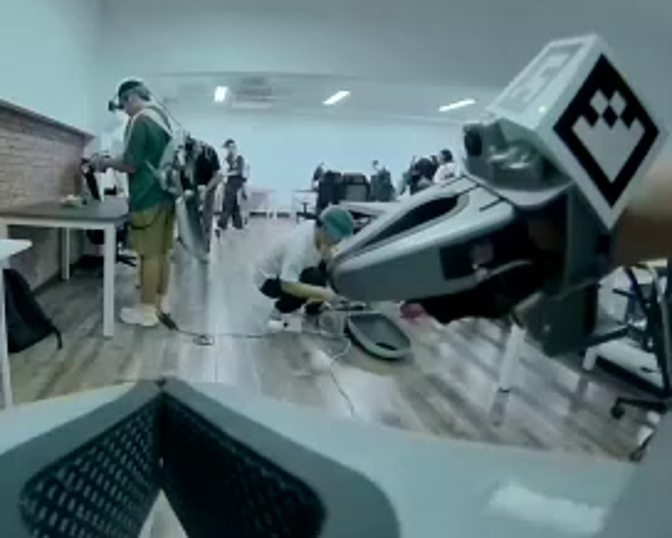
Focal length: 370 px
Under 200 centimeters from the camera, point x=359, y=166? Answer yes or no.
no
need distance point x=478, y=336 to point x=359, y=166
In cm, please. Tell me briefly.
Approximately 318 centimeters.
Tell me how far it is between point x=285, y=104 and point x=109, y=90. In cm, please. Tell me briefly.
Straight line: 245 centimeters.
